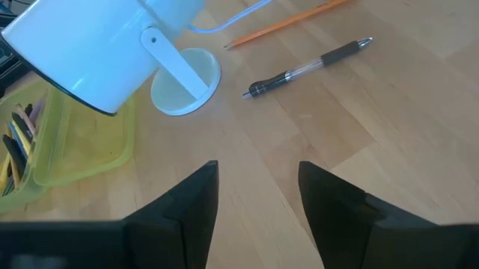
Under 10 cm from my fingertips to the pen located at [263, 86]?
No.
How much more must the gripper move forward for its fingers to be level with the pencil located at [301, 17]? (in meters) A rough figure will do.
~0.24 m.
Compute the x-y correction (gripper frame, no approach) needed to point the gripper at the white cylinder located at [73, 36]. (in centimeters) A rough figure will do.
Left 14 cm and up 6 cm.
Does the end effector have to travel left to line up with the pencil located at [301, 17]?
No.
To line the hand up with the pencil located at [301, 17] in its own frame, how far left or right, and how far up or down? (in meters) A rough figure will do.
Right 0.07 m and up 0.09 m.
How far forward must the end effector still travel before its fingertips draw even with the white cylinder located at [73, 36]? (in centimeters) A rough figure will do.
~10 cm.
